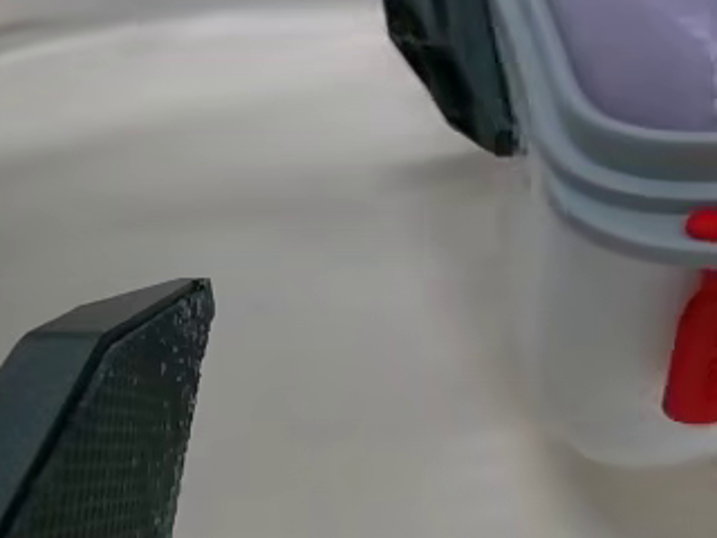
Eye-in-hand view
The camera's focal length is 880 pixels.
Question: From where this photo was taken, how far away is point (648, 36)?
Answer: 0.106m.

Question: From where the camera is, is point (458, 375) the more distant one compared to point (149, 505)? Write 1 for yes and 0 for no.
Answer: 1

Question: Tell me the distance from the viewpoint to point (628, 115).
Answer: 0.108m.

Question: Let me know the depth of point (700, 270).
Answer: 0.109m.

